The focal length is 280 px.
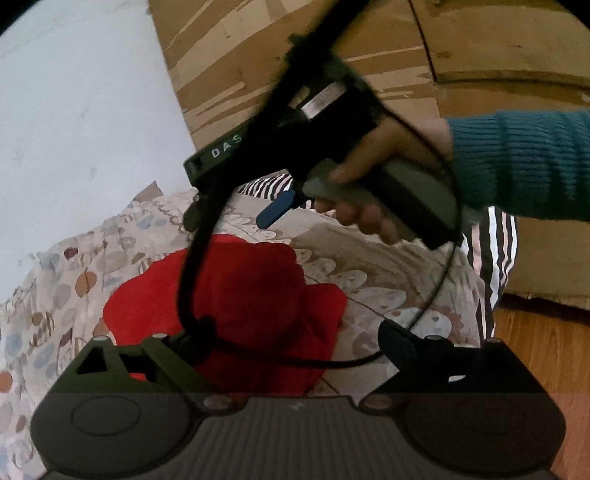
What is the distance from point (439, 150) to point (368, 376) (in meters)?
0.166

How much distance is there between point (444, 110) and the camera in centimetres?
56.4

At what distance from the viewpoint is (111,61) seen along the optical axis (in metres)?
0.967

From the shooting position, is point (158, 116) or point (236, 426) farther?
point (158, 116)

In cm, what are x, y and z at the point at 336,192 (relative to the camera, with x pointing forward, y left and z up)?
(18.6, -2.7, 4.4)

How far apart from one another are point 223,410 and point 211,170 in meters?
0.154

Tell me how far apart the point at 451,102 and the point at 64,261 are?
1.041m

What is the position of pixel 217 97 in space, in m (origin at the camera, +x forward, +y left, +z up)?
(1.103, 0.382, 0.753)

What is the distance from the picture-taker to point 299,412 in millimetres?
55

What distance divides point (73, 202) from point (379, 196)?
4.920ft

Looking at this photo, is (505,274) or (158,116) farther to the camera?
(158,116)

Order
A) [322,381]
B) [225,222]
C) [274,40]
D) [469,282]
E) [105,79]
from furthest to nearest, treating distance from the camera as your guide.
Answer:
[105,79] > [274,40] > [225,222] > [469,282] > [322,381]

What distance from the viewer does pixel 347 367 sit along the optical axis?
0.190 m

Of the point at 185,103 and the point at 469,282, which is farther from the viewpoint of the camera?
the point at 185,103

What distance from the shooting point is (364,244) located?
0.333 meters

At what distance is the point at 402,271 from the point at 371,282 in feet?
0.120

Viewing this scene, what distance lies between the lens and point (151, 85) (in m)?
1.185

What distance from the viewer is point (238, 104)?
1044mm

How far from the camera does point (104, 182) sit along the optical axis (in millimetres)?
1143

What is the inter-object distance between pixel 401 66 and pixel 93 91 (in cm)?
148.2

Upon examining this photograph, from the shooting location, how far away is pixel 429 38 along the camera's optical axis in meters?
0.463

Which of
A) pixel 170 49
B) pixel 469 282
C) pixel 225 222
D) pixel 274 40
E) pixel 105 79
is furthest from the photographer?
pixel 170 49

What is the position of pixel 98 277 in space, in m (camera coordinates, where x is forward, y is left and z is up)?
(0.448, 0.406, -0.043)
